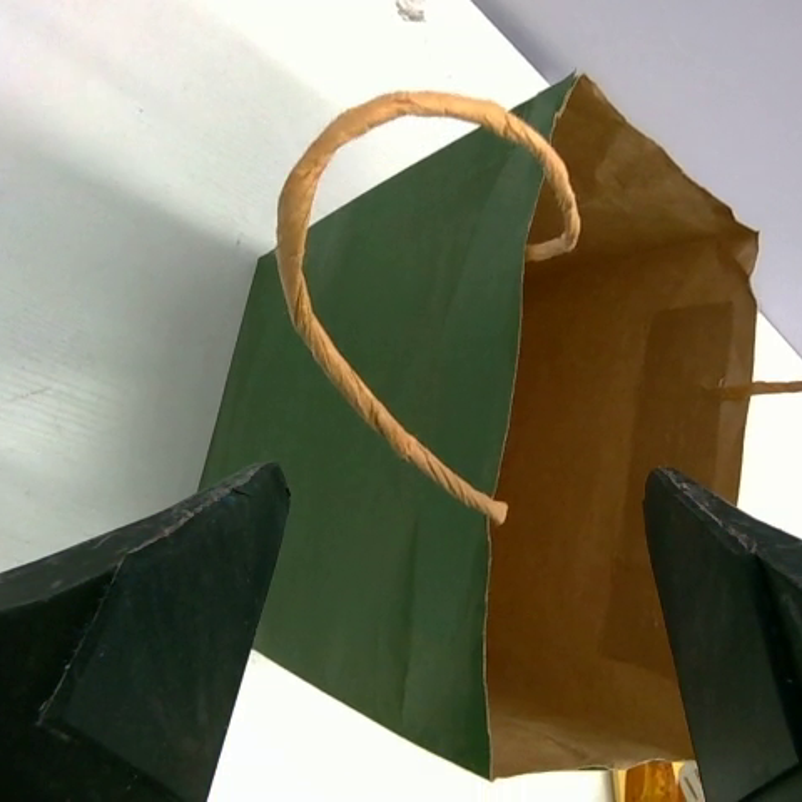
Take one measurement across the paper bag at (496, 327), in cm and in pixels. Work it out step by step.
Real span ~ 19.5 cm
Endpoints: (424, 747), (537, 96)
Span in pixels = sqrt((537 - 424)**2 + (747 - 96)**2) = 661 px
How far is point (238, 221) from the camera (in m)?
0.403
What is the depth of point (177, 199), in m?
0.380
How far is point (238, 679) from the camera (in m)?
0.124
